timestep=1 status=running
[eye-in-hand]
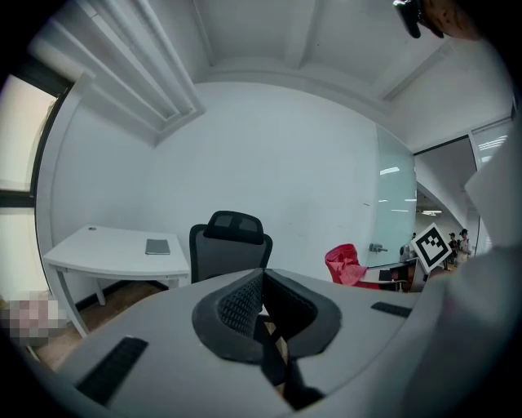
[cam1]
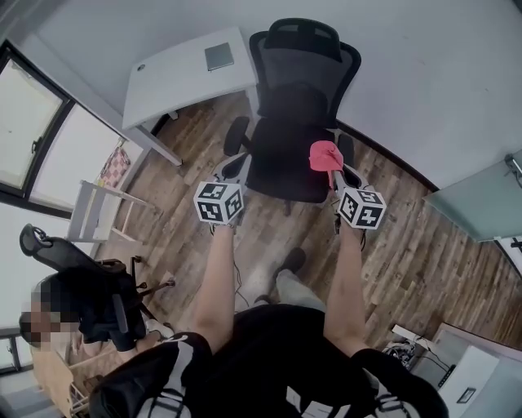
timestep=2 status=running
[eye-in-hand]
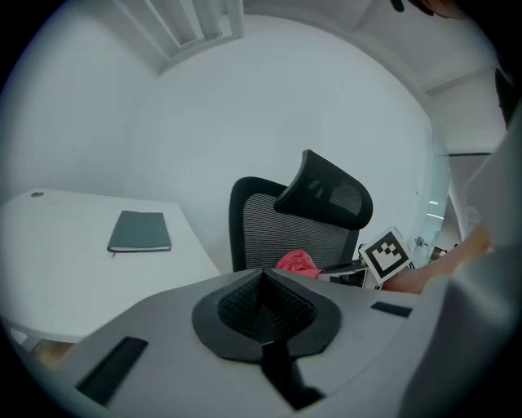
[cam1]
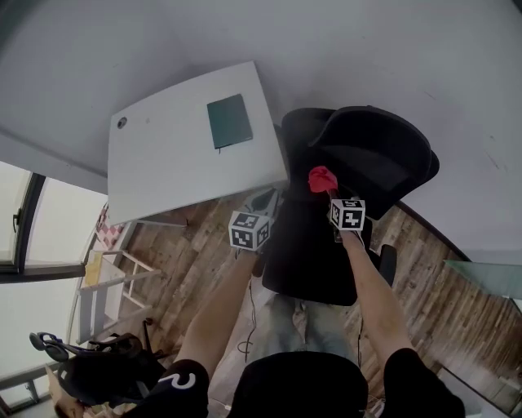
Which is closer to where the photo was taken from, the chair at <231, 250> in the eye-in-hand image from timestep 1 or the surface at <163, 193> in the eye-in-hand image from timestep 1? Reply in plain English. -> Looks like the chair at <231, 250> in the eye-in-hand image from timestep 1.
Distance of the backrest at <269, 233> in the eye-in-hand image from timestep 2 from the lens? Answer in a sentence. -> The backrest at <269, 233> in the eye-in-hand image from timestep 2 sits about 30.4 centimeters away.
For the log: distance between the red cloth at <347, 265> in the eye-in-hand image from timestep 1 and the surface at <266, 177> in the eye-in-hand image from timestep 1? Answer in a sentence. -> It's about 93.0 centimeters.
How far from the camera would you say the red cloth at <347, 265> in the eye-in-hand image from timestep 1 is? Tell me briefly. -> Roughly 18.5 centimeters.
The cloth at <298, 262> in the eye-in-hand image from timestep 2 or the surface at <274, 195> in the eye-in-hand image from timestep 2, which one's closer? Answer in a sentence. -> The cloth at <298, 262> in the eye-in-hand image from timestep 2 is closest.
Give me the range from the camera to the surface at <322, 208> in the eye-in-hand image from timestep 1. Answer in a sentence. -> Its depth is about 103.4 centimeters.
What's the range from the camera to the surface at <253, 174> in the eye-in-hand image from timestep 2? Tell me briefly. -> 60.5 centimeters or so.
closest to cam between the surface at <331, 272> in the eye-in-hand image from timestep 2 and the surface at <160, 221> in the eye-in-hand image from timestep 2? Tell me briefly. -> the surface at <331, 272> in the eye-in-hand image from timestep 2
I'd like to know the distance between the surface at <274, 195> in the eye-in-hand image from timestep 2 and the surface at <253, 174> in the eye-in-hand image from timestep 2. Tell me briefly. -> Looks like 31.9 centimeters.
